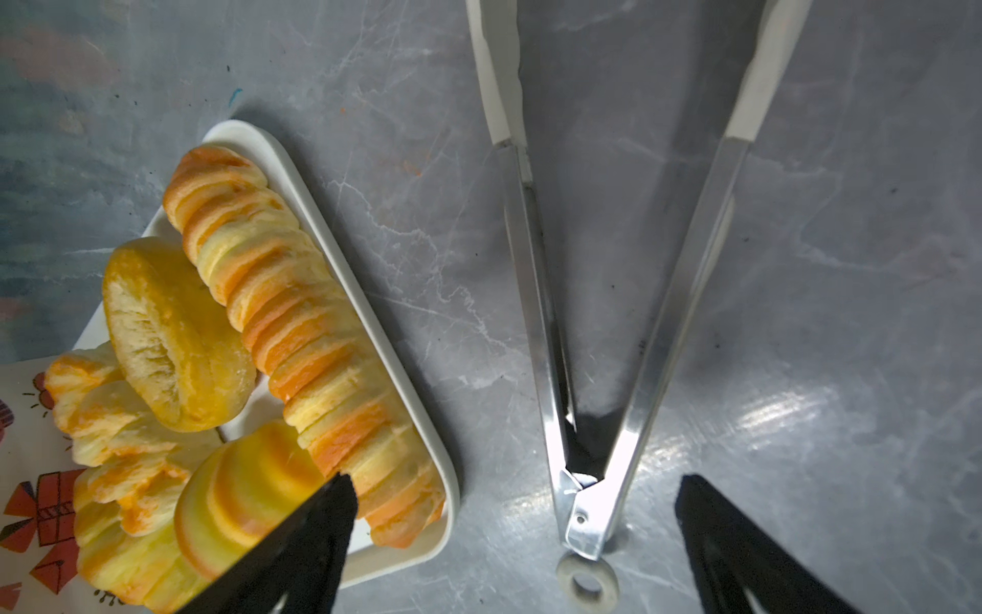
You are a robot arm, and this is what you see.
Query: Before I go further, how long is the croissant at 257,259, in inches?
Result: about 7.8 inches
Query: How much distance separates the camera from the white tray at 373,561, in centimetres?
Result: about 18.4 centimetres
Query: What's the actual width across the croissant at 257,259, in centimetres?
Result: about 4.8 centimetres
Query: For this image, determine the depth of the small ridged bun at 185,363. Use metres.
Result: about 0.159 metres
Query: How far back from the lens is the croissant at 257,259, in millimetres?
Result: about 152 millimetres
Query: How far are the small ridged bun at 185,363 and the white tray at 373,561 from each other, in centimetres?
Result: about 13.2 centimetres
